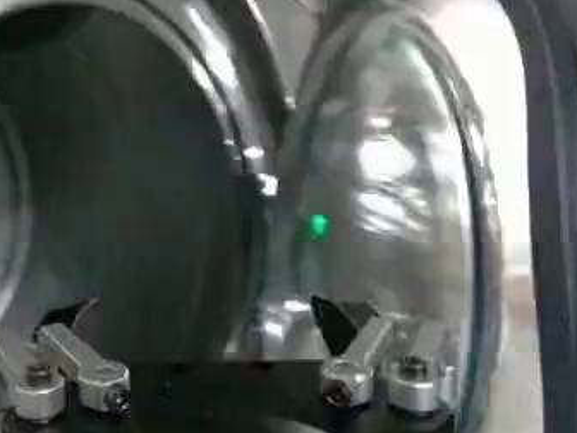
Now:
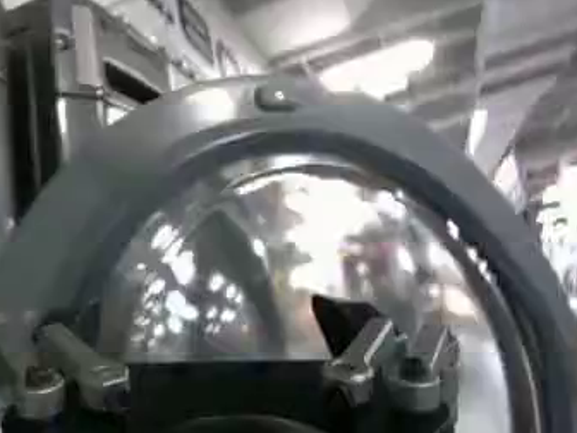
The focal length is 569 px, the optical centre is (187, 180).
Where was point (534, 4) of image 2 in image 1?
out of view
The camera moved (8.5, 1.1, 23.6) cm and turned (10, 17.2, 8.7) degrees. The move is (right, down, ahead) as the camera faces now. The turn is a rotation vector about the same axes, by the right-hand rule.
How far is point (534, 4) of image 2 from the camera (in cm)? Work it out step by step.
Match in image 1: out of view, so can't triangulate
Depth by eye ≈ 541.3 cm
